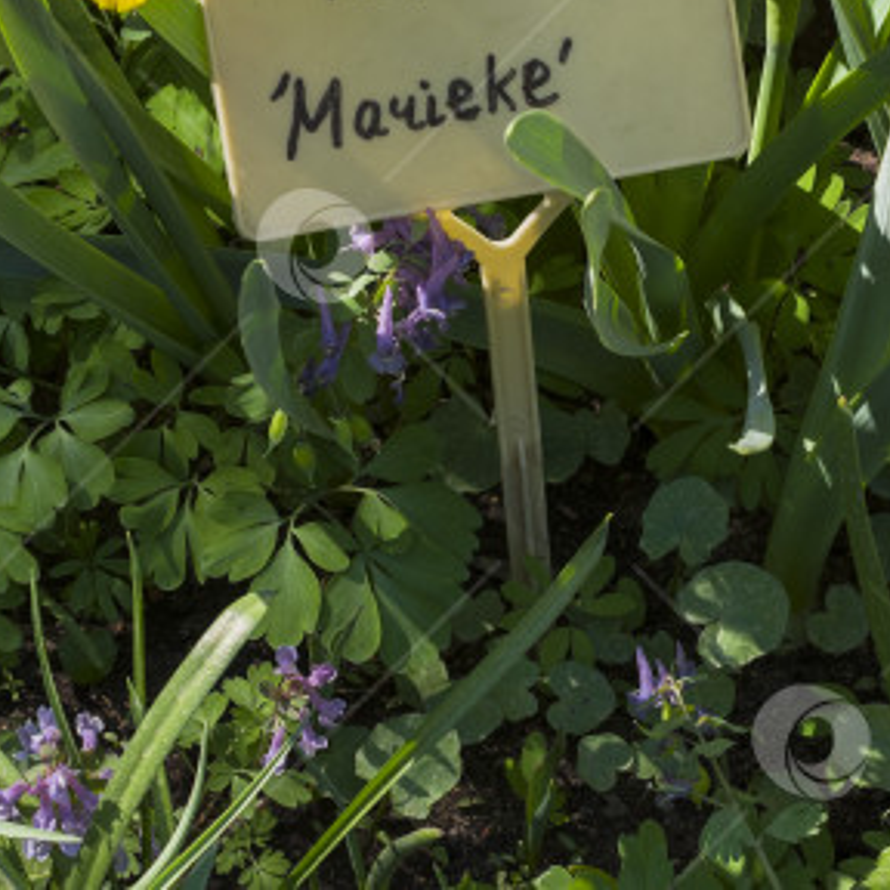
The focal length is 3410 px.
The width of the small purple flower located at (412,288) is 0.03 m.
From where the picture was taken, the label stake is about 0.80 m away.
